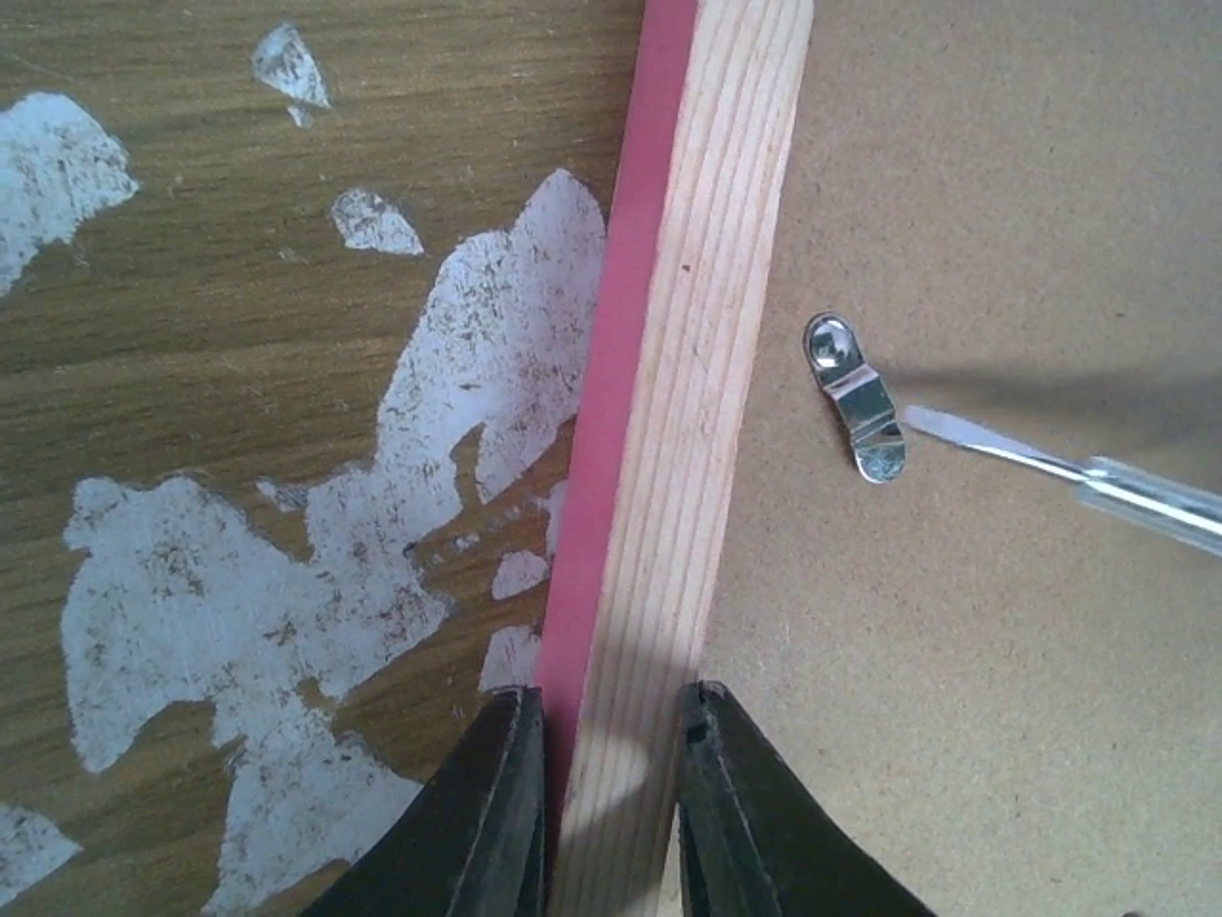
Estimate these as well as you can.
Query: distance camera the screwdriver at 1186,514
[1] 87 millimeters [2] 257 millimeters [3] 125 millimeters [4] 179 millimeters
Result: [1]
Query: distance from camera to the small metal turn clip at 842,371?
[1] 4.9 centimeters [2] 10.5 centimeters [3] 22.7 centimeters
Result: [2]
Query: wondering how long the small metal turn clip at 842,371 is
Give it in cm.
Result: 2.6 centimeters
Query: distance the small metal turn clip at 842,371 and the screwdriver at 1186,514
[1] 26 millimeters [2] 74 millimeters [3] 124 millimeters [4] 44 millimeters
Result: [4]
